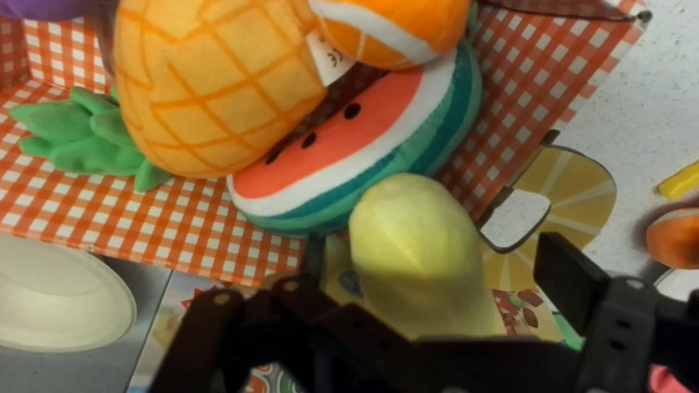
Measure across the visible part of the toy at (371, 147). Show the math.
Real span ≈ 11.6 cm
Endpoints: (252, 222), (480, 80)
Apparent span = √((480 − 252)² + (222 − 80)²) = 269 px
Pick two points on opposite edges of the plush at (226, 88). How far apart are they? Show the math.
Real span ≈ 7.4 cm
Endpoints: (118, 88), (325, 88)
Apparent span = 325 − 118 = 207 px
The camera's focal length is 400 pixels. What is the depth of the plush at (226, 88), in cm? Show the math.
Distance from the camera = focal length × real span / apparent span = 400 × 7.4 / 207 = 14.3 cm
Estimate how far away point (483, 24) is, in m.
0.193
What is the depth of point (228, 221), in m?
0.217
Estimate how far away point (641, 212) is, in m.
0.318
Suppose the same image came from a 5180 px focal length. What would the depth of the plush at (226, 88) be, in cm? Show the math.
Distance from the camera = focal length × real span / apparent span = 5180 × 7.4 / 207 = 185.2 cm
